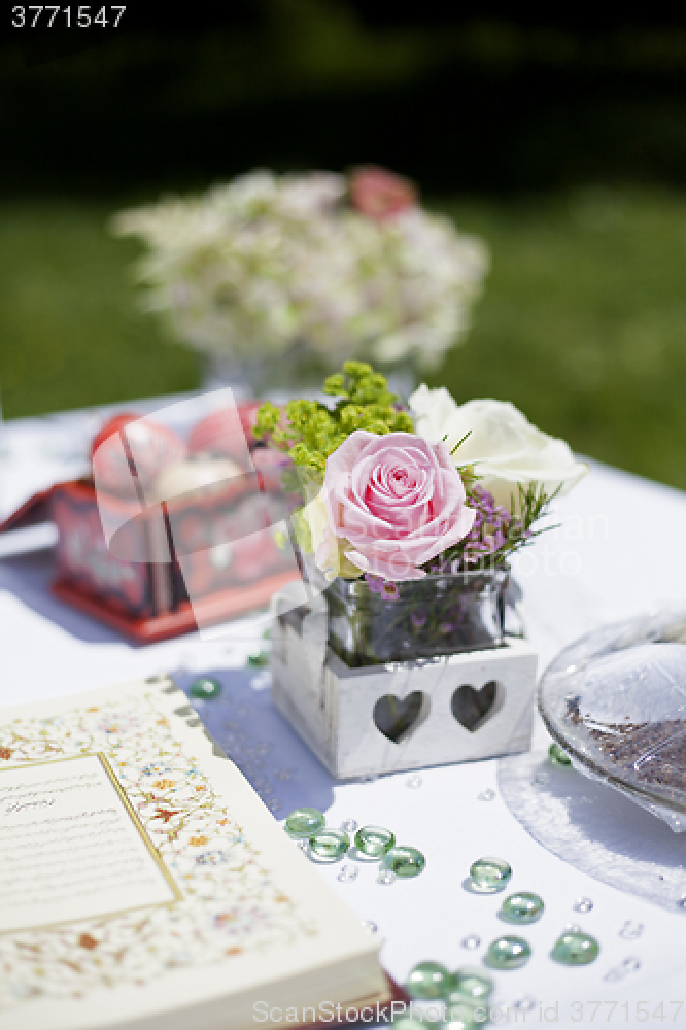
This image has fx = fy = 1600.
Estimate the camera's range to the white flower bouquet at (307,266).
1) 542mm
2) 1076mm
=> 2) 1076mm
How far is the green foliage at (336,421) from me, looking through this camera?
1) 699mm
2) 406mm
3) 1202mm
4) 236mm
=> 1) 699mm
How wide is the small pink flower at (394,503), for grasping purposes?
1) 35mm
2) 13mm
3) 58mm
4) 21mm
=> 3) 58mm
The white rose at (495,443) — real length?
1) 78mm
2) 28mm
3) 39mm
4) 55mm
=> 1) 78mm
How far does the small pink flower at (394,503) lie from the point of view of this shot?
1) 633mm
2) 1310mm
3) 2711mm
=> 1) 633mm
